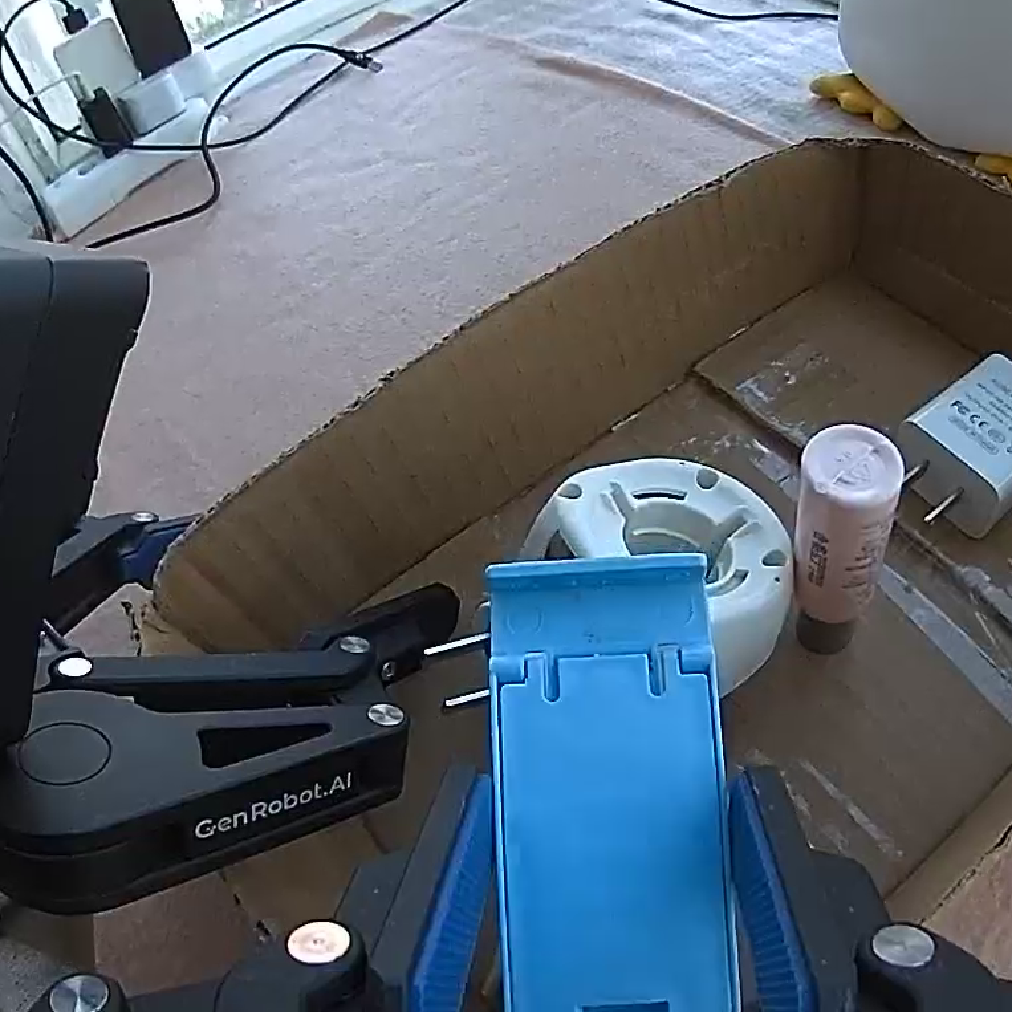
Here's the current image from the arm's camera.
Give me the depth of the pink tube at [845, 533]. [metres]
0.156 metres.
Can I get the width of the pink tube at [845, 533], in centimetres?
2.0 centimetres.
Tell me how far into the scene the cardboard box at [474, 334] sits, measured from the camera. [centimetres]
20.3 centimetres.
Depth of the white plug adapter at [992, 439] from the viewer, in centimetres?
20.1 centimetres.
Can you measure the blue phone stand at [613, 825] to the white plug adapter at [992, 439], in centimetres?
15.1 centimetres.
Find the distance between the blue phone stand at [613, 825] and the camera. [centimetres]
11.7 centimetres.
